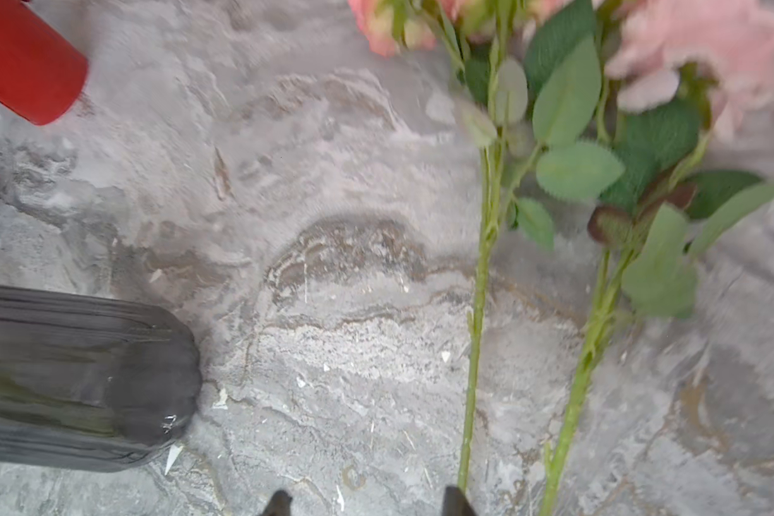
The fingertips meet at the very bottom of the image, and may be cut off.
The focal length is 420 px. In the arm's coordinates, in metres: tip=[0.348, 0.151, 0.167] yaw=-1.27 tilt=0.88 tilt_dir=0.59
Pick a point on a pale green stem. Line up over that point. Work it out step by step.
Pale green stem: at (598, 331)
Where the gripper would land: (464, 476)
Offset right in the image ≈ 0.071 m
Offset up in the image ≈ 0.062 m
Image right, in the arm's axes = (cos(yaw), sin(yaw)) = (cos(-1.27), sin(-1.27)) = (0.296, -0.955)
Image up, in the arm's axes = (-sin(yaw), cos(yaw)) = (0.955, 0.296)
Move = offset right · image right + offset up · image up = 0.071 · (0.296, -0.955) + 0.062 · (0.955, 0.296) = (0.080, -0.049) m
New position = tip + move = (0.348, 0.151) + (0.080, -0.049) = (0.428, 0.102) m
Length of the move = √(0.080² + (-0.049)²) = 0.094 m
Lined up already (within 0.02 m)? 0.094 ≥ 0.02, so no
